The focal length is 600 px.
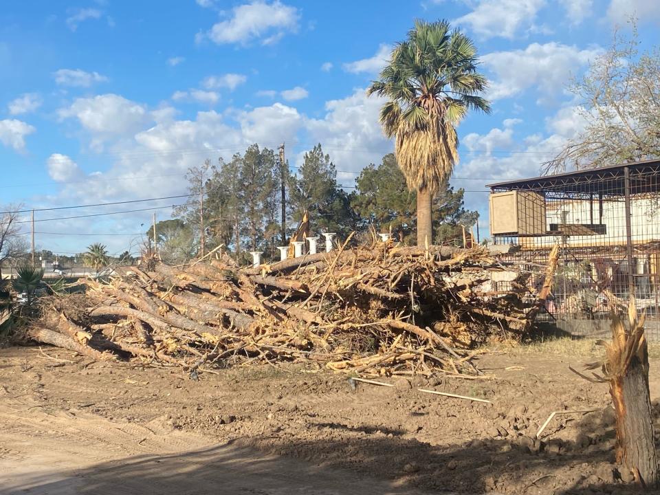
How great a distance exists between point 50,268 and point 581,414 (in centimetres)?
6868

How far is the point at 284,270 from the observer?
12898 mm

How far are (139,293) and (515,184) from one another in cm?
1084

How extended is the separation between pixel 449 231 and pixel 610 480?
985 inches

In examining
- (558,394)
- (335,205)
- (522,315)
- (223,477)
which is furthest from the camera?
(335,205)

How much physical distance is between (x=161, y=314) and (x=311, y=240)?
19.0ft

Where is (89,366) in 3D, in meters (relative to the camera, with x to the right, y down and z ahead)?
(-4.58, 2.27, 11.46)

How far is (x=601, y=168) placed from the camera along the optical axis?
14234 mm

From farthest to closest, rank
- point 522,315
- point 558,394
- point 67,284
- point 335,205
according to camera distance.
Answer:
1. point 335,205
2. point 67,284
3. point 522,315
4. point 558,394

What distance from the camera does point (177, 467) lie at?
5512mm

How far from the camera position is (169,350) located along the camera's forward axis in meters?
11.3

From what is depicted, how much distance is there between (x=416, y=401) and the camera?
26.7 ft

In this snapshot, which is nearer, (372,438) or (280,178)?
(372,438)

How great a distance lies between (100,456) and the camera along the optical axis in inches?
233

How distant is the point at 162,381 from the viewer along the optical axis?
32.0 ft

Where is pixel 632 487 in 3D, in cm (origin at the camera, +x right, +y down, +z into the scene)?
(227, 180, 451)

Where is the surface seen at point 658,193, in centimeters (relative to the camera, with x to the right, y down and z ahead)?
(902, -148, 1652)

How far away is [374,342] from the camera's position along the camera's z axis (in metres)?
10.8

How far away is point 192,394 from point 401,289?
188 inches

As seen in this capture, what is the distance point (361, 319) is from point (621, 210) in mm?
12578

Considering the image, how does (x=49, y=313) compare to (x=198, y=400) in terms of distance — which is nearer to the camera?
(x=198, y=400)

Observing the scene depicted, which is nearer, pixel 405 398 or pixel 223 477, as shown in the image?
pixel 223 477

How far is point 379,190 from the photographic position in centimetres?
3184
